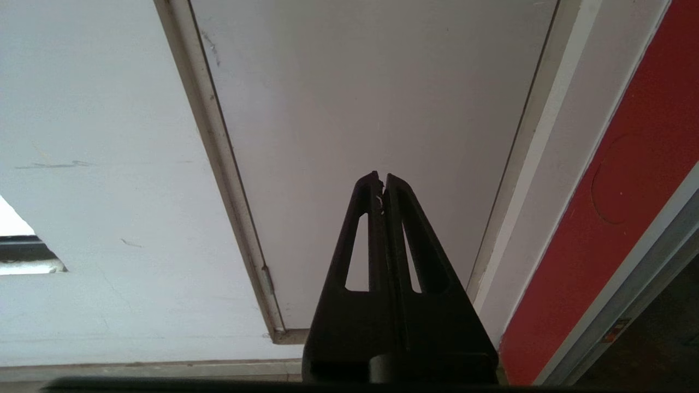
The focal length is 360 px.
Question: How far away from the viewer does the surface at (108, 345) sit? A rough figure will do. Say it as you would aloud.
Answer: One thousand eight millimetres

Question: Which one's nearer, the surface at (538, 49) or the surface at (478, 279)?
Answer: The surface at (538, 49)

Question: camera to the white panel at (371, 99) distance pls
A rough figure will do. Say it as you would aloud.
Answer: Five hundred sixty millimetres

Question: how far away is the surface at (673, 200) from the camera in this shot
A rough figure will do. Say it as you would aloud.
Answer: Four hundred forty-six millimetres

Question: Camera-to-surface at (640, 126) range? A rough figure will do. Say it as you would aloud.
Answer: Four hundred ninety-one millimetres

Question: Of the surface at (75, 344) and the surface at (455, 194), which sits deeper in the scene?
Answer: The surface at (75, 344)

Question: Find the distance between the surface at (538, 49) and the white panel at (371, 99). A rough figure will do. Say it as you would aloud.
Answer: Two hundred fifty-four millimetres

